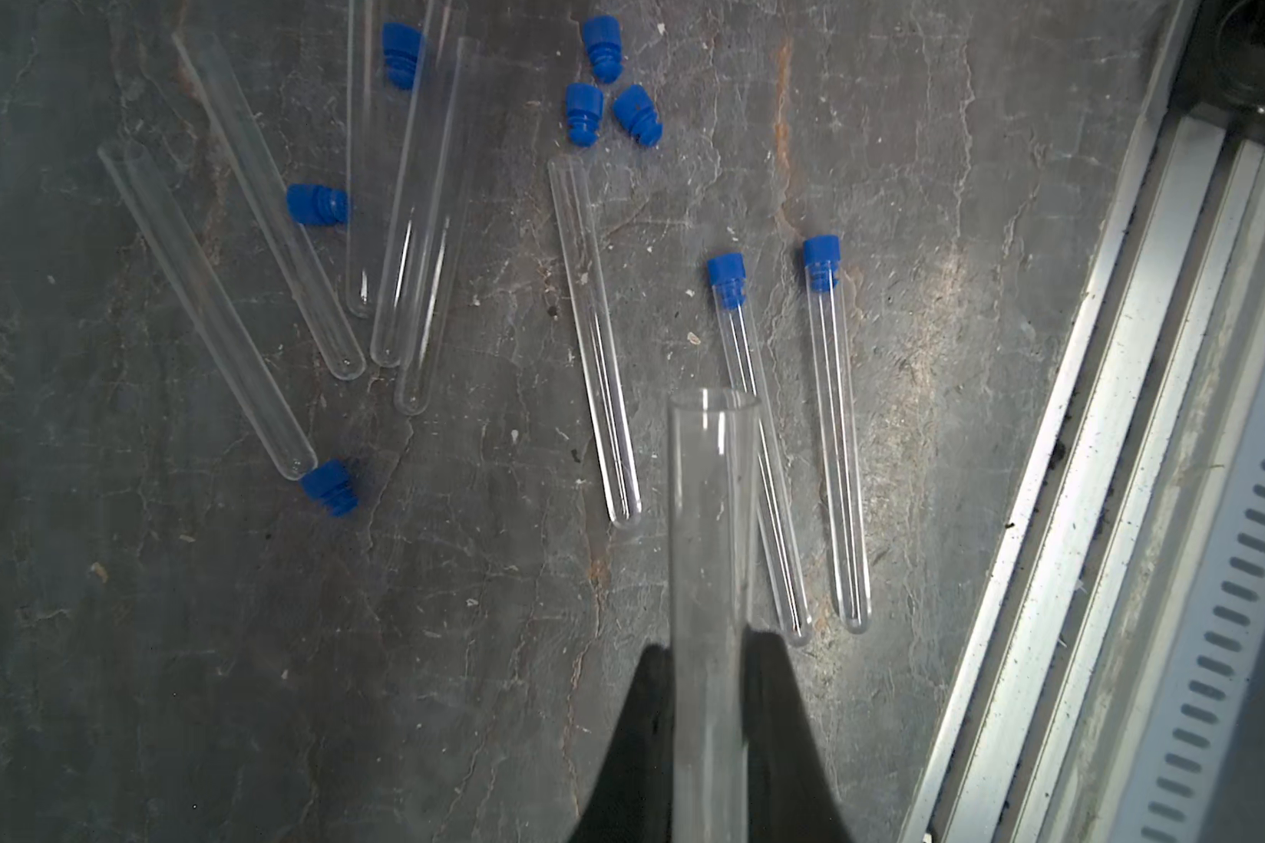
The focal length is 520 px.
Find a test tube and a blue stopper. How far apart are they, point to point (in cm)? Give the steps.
Test tube: at (726, 268), depth ≈ 21.7 cm
Blue stopper: at (599, 31), depth ≈ 21.9 cm
Gap in the image plane ≈ 10.9 cm
Depth gap = 21.9 − 21.7 = 0.2 cm
Total distance = √(gap in the image plane² + depth gap²) = √(10.9² + 0.2²) = 10.9 cm
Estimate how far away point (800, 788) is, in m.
0.064
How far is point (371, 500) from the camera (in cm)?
22.4
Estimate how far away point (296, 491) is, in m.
0.224
